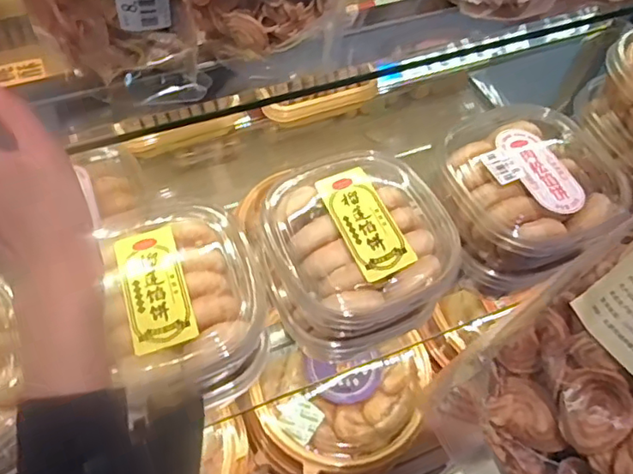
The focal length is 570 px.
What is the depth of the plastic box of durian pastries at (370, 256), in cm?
54.1
